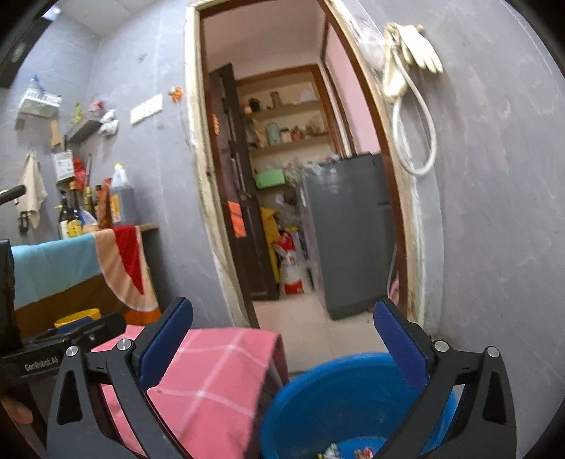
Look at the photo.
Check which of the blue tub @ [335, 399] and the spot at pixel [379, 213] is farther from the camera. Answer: spot at pixel [379, 213]
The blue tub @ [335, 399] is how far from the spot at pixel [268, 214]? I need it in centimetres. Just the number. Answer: 143
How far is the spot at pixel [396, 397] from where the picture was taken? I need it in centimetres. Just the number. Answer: 27
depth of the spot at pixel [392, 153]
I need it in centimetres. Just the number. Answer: 68
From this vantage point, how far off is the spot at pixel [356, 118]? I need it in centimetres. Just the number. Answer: 139
